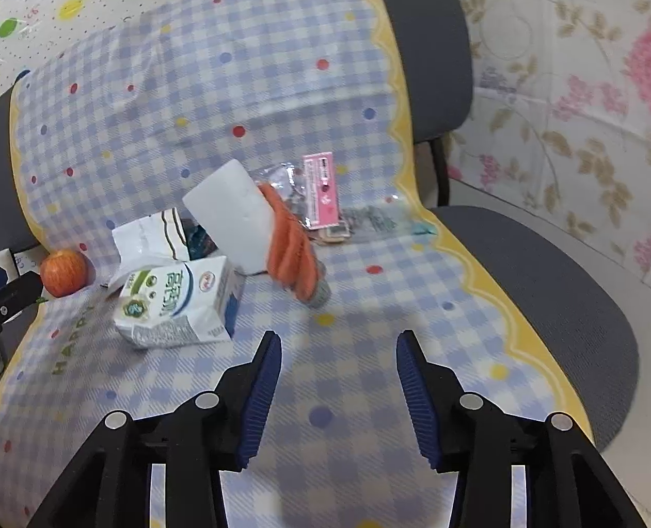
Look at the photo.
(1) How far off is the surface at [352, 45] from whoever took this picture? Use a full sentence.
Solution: The camera's distance to the surface at [352, 45] comes out to 12.5 inches.
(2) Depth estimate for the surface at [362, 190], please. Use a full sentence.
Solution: By my estimate, the surface at [362, 190] is 16.2 inches from the camera.
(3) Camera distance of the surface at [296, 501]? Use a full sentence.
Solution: The surface at [296, 501] appears at a camera distance of 5.5 inches.
